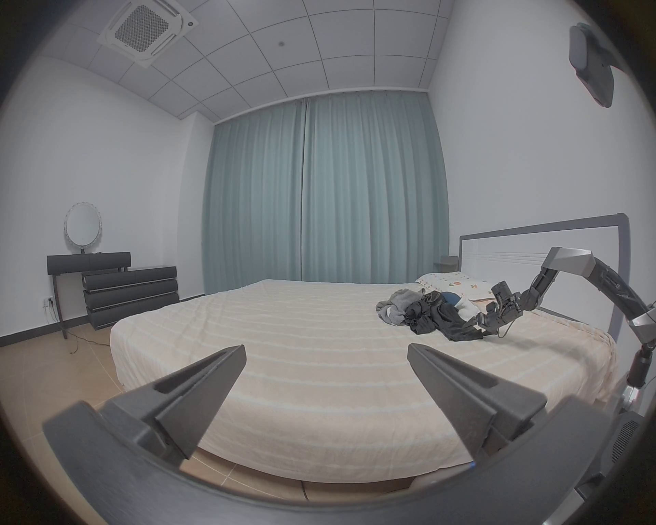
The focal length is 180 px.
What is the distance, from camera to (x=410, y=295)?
75.6 centimetres

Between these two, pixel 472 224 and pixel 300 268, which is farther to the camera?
pixel 300 268

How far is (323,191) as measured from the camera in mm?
1941

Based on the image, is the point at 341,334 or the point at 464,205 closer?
the point at 341,334

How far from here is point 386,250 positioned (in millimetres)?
1850

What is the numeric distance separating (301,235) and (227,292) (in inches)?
42.41

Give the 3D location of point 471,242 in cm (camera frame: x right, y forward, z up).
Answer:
(124.9, 126.5, 17.1)

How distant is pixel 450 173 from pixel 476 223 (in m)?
0.745

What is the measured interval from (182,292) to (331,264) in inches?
81.81

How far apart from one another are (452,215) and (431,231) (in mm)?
294

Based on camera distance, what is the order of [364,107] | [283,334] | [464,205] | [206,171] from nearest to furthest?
[283,334], [464,205], [364,107], [206,171]

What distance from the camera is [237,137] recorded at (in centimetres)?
213.9

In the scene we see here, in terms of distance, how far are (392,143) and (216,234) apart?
2.596 metres

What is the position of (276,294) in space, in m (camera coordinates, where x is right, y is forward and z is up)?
(-0.351, 1.191, -0.220)

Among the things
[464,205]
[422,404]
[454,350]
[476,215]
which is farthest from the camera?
[464,205]

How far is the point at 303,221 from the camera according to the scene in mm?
2001

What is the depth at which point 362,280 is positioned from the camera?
1.908m

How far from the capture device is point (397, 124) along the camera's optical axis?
68.41 inches

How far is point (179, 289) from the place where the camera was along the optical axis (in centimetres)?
194.8

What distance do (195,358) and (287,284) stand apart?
1.190 m

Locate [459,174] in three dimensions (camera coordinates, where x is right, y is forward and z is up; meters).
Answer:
(1.307, 1.382, 0.870)

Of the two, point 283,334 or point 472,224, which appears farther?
point 472,224

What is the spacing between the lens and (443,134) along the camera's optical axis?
60.43 inches
